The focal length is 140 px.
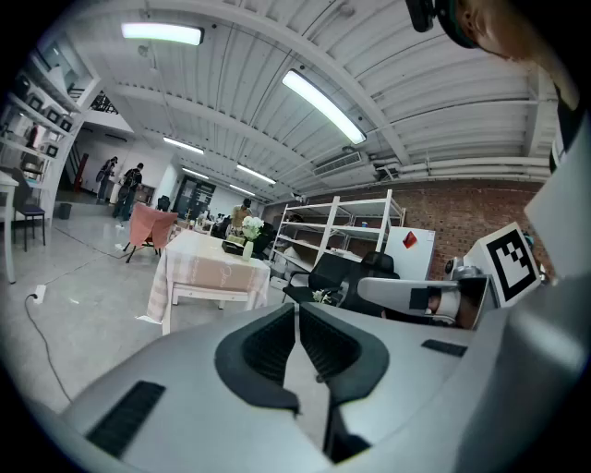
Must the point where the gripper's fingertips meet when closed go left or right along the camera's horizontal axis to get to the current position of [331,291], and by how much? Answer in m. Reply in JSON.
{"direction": "right", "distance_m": 0.372}

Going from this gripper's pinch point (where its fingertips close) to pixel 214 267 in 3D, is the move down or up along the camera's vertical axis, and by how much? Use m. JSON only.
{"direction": "down", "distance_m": 0.113}

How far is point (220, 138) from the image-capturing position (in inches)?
112.16

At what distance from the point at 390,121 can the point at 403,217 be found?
4.574ft

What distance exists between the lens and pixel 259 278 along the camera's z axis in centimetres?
80.8

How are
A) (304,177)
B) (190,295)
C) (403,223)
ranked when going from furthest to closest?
(304,177), (403,223), (190,295)

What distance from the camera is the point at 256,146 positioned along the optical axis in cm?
298.4

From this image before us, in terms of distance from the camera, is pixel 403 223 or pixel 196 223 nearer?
pixel 403 223

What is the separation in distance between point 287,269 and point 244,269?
2568 millimetres

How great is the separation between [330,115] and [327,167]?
4.705 ft

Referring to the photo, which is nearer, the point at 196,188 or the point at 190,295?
the point at 190,295

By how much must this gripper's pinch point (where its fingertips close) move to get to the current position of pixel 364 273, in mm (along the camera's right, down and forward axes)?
(699, 342, 1202)

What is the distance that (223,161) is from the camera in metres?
3.976

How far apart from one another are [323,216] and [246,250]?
2917mm

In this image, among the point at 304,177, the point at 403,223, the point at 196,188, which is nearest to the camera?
the point at 403,223

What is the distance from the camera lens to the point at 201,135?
278.9 centimetres

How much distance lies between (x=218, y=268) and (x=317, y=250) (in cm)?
274.6

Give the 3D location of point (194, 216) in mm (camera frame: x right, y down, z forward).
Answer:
(-3878, -721, 4672)

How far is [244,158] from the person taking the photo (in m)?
3.712

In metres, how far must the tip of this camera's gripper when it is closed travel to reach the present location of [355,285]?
1.455

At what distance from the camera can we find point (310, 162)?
3035 millimetres

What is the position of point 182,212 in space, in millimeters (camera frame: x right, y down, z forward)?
(-4321, -896, 4463)

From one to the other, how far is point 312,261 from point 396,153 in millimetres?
2696

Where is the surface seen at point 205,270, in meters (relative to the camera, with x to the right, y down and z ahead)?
(-0.454, 0.177, 0.625)

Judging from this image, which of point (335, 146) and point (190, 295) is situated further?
point (335, 146)

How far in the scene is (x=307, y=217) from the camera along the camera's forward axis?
4.050 m

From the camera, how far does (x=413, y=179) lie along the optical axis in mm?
1830
